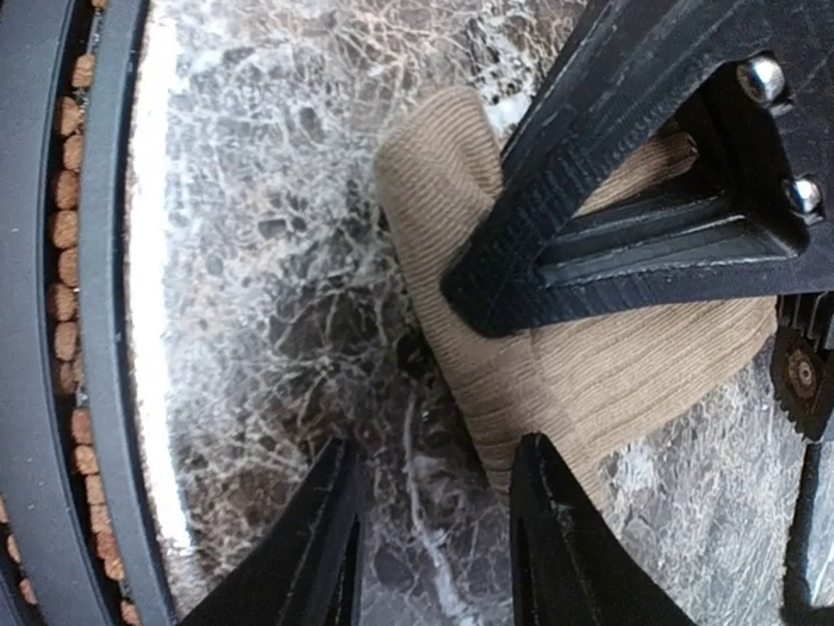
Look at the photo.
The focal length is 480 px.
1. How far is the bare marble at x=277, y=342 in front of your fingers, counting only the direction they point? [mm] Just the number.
22
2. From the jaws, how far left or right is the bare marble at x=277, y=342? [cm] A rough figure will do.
3 to the left
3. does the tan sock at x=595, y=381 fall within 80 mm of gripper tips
Yes.
